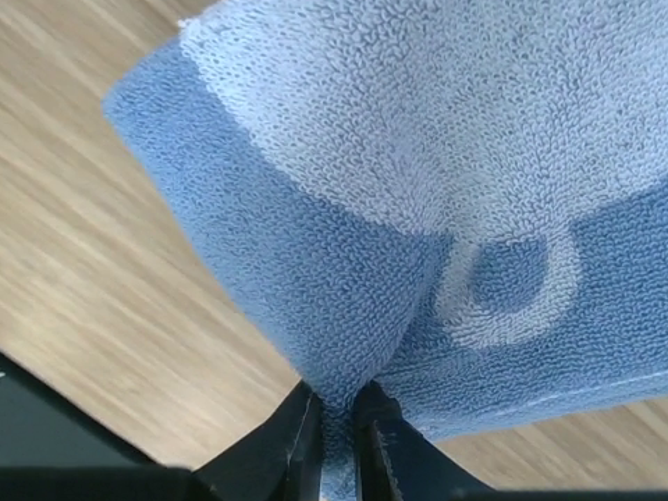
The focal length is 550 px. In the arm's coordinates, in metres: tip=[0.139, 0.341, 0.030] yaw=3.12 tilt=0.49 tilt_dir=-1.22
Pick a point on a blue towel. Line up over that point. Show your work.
Blue towel: pixel (504, 205)
Where the gripper would land: (337, 389)
Error right in the picture ≈ 0.039 m
Error up in the picture ≈ 0.050 m
Picture right, in the arm's axes = (cos(yaw), sin(yaw)) = (cos(3.12), sin(3.12)) = (-1.000, 0.022)
Picture up, in the arm's axes = (-sin(yaw), cos(yaw)) = (-0.022, -1.000)
Move = error right × picture right + error up × picture up = 0.039 × (-1.000, 0.022) + 0.050 × (-0.022, -1.000) = (-0.040, -0.049) m
Target = tip + move = (0.139, 0.341) + (-0.040, -0.049) = (0.099, 0.292) m
Distance to move = √((-0.040)² + (-0.049)²) = 0.063 m
Lined up already (within 0.02 m)? 0.063 ≥ 0.02, so no
